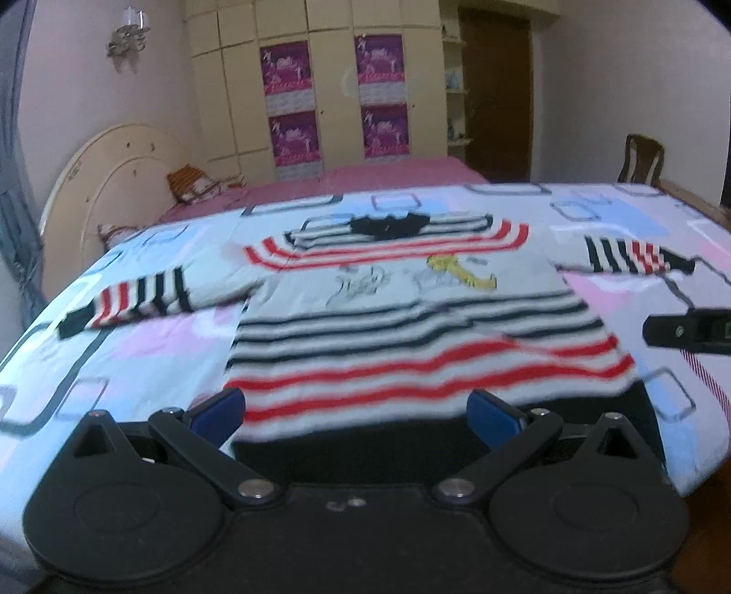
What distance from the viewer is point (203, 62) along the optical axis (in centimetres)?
194.3

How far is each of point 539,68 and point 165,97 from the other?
340.8 centimetres

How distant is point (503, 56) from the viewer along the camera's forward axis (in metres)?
2.37

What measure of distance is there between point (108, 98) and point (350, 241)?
5.259 feet

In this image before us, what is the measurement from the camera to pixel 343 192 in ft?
5.41

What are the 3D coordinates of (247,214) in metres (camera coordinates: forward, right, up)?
(0.750, -0.270, 0.228)

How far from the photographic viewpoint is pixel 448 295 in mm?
405

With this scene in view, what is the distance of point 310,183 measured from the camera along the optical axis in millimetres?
1984

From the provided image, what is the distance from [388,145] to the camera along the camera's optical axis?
2.57 meters

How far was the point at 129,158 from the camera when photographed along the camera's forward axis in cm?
129.1

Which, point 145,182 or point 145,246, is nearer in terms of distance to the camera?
point 145,246

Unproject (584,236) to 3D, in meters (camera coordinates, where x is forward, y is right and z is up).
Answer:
(0.520, 0.424, 0.140)

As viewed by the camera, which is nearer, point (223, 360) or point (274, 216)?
point (223, 360)

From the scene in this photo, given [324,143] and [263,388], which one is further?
[324,143]

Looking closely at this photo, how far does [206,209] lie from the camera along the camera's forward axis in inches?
68.00

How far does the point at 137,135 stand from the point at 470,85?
2832mm

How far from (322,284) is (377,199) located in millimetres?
382

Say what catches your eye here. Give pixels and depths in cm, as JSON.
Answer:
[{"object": "rounded headboard", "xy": [114, 173], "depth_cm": 116.5}, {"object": "small striped sweater", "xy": [411, 320], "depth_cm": 37.0}, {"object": "pink blanket", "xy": [365, 178], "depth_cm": 185.0}]
